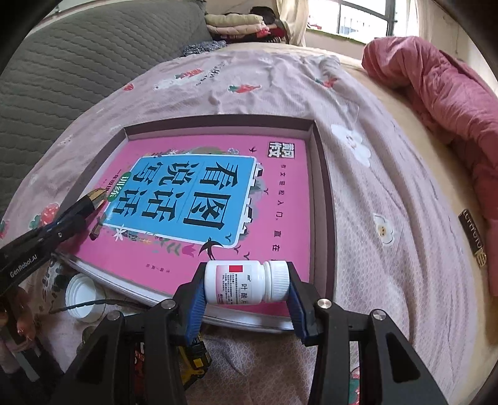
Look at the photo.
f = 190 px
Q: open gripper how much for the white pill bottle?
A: ~2.5 cm.
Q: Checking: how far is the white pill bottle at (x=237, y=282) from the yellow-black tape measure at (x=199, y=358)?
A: ~5.8 cm.
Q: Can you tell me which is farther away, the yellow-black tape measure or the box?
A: The box.
